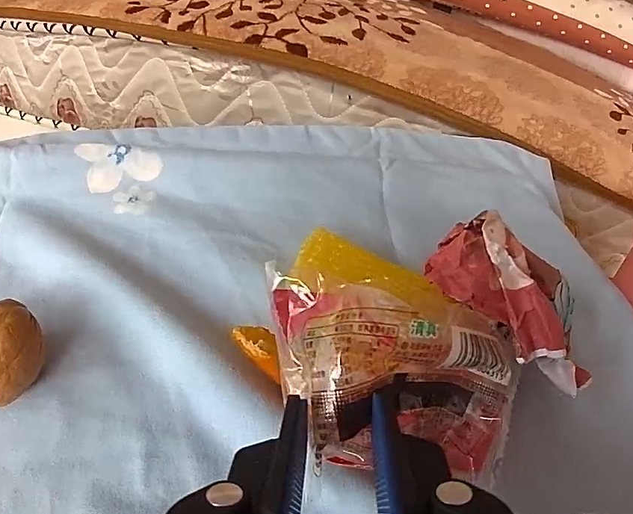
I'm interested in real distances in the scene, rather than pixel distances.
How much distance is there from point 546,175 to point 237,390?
0.304m

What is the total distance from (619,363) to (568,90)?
1.327 ft

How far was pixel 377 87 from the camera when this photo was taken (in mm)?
442

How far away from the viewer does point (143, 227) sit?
0.211 m

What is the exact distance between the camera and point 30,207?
203 millimetres

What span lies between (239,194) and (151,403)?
122 millimetres

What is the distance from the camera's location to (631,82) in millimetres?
551

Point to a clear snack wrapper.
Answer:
(397,350)

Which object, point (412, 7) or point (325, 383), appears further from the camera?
point (412, 7)

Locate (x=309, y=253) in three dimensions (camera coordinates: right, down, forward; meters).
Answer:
(-0.003, -0.001, 0.181)

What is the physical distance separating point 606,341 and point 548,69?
1.447ft

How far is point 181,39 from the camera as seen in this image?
18.25 inches

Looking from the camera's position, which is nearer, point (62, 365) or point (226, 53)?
point (62, 365)

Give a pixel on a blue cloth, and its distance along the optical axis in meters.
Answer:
[98,335], 0.165 meters

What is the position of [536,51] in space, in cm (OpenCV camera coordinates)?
(30.5, -29.7, 55.1)

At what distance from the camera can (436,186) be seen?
0.273 meters

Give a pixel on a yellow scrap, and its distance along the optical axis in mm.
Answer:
(337,256), 180 mm

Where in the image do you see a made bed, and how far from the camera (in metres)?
(262,13), 0.463 metres

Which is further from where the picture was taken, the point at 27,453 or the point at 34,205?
the point at 34,205

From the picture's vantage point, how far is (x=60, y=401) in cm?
14.4

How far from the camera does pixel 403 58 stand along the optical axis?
0.441 m
